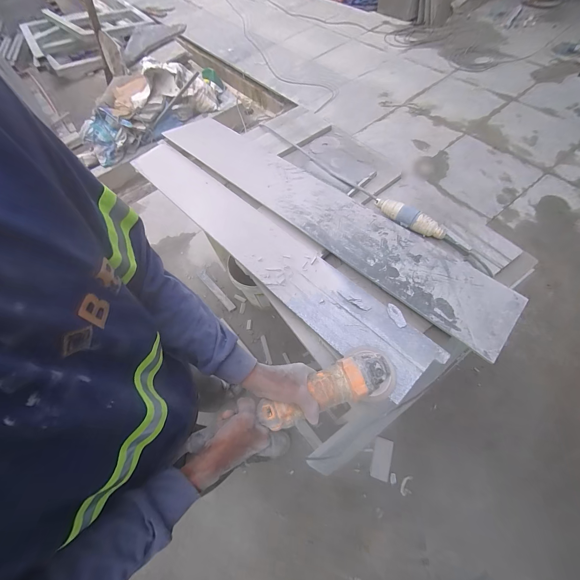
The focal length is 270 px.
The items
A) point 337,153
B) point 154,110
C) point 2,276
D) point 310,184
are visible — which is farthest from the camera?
point 154,110

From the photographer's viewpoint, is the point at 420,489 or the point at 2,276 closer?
the point at 2,276

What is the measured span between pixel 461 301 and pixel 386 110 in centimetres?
242.0

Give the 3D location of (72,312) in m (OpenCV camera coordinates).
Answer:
(-0.175, 0.018, 0.219)

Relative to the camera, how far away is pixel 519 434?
1.132 meters

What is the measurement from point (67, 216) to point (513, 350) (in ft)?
5.706

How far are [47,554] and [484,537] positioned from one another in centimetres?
135.9

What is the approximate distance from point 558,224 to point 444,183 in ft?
2.303

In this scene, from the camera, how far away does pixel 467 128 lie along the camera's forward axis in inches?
85.33

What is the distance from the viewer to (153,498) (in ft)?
1.080

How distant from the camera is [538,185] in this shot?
1840mm

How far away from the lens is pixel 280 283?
674 millimetres

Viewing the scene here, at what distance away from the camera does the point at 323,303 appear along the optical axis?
641 millimetres

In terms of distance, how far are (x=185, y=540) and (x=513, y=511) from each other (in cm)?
123.4

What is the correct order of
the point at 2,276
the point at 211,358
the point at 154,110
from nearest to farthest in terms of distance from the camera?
the point at 2,276, the point at 211,358, the point at 154,110

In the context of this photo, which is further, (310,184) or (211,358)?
(310,184)

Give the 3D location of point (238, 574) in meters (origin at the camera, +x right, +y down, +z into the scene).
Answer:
(-0.190, 1.045, 0.998)

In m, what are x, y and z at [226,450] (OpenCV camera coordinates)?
(-0.089, 0.223, 0.379)

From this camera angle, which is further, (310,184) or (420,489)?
(420,489)

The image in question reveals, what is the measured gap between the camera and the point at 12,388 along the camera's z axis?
172 mm

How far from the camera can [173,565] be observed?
3.320 ft

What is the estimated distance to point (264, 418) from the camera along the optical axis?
1.434 feet

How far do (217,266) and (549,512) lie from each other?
5.948 ft
